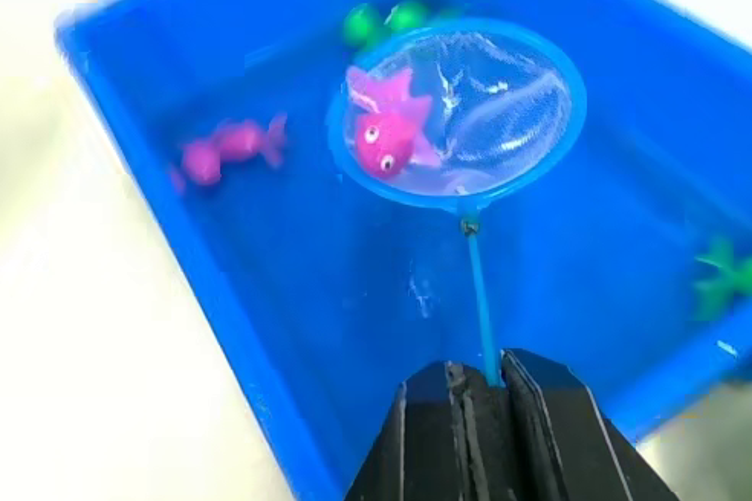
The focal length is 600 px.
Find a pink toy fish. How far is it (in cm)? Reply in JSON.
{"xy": [390, 142], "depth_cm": 17.6}
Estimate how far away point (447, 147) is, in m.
0.18
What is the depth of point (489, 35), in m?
0.18
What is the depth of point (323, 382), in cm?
23.1
